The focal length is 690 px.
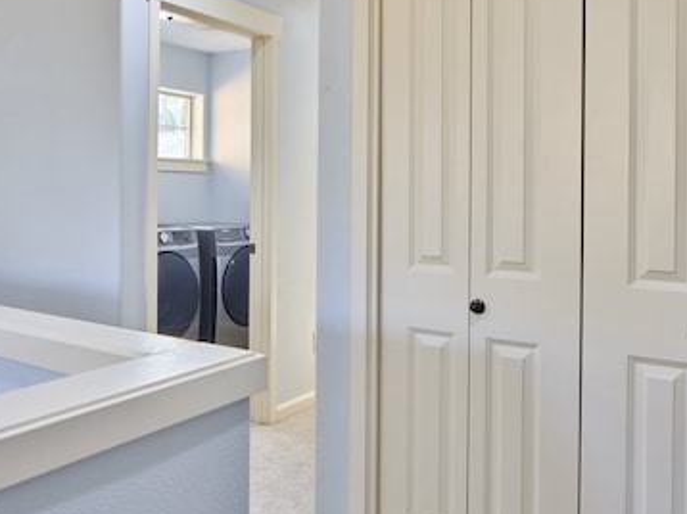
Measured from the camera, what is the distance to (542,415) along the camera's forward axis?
1.83 m

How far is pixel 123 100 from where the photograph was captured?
8.42 ft

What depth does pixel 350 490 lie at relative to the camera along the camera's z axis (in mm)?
2090

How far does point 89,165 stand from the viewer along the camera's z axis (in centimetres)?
266

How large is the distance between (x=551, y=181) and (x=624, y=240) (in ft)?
0.73

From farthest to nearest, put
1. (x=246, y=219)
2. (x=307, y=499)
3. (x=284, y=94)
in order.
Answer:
1. (x=246, y=219)
2. (x=284, y=94)
3. (x=307, y=499)

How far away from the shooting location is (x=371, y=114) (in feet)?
6.50

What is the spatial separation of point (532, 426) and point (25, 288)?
2.15 metres

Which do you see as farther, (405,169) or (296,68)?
(296,68)

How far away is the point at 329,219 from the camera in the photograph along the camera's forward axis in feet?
6.87

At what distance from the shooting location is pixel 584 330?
176cm

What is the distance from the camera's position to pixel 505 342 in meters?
1.86

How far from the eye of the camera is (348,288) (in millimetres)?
2066

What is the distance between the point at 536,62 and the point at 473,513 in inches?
47.6

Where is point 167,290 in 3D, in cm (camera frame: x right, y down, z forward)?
(-101, 19, 390)

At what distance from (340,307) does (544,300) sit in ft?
1.94

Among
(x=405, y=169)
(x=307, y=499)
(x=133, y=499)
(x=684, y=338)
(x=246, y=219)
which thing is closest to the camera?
(x=133, y=499)

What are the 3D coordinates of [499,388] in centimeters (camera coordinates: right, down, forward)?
(41, 34, 188)

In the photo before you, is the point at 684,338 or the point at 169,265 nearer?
the point at 684,338

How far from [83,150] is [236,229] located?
1.89 metres

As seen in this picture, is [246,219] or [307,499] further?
[246,219]

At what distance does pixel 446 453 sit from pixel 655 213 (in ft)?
2.77

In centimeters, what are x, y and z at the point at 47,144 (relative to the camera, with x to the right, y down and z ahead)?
(-125, -48, 280)
